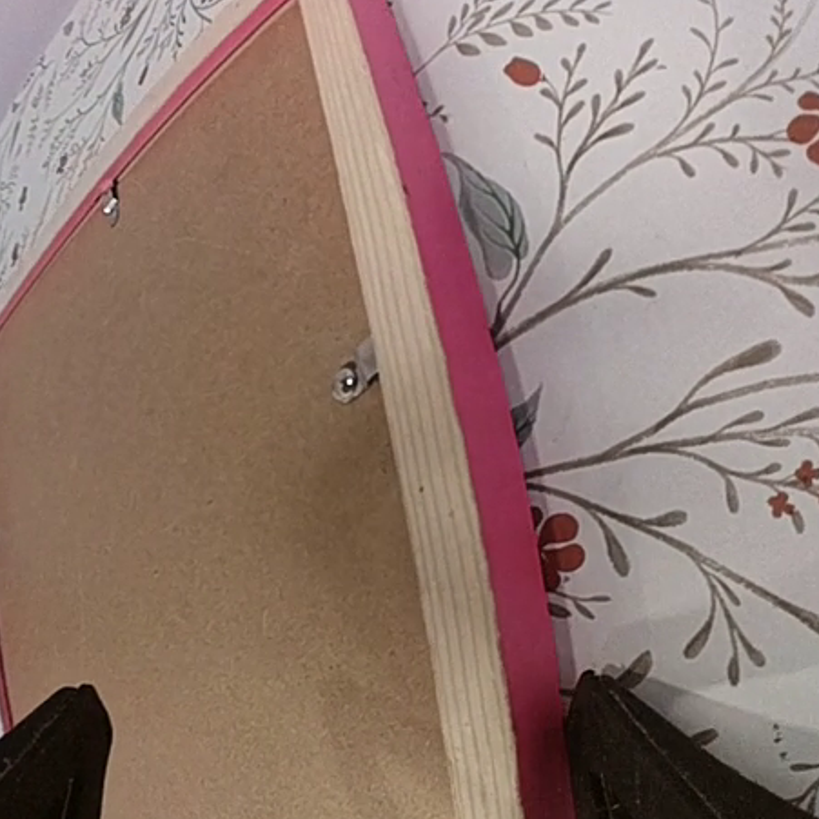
(1) Can you tell me how I should move the hand, sideways, vertically and forward or back, to get to the metal clip located at (356, 374), in millimetres? Roughly is fine.
Solution: Right 5 mm, up 40 mm and forward 53 mm.
